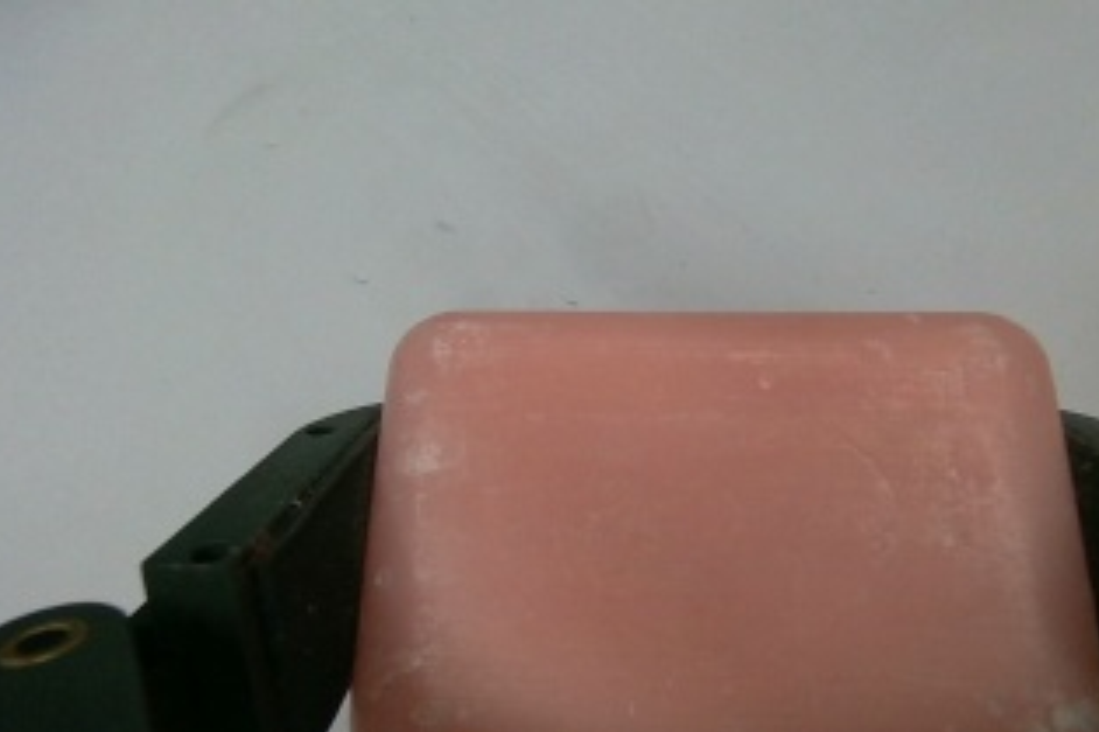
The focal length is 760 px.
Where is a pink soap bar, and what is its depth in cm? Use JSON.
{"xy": [726, 590], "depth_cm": 7.6}
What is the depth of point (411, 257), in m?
0.171
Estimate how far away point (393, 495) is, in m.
0.082
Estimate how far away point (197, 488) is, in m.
0.148
